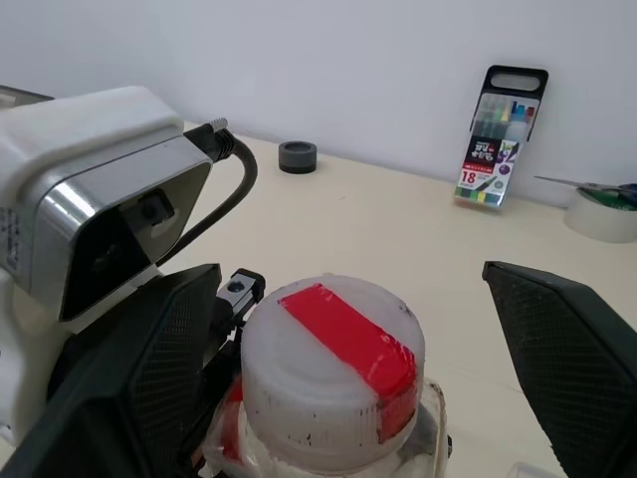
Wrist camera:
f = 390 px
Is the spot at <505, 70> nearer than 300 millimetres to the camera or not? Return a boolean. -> false
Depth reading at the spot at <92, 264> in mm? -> 86 millimetres
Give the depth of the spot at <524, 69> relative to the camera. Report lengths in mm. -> 525 millimetres
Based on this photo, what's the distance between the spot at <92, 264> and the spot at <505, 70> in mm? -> 599 millimetres
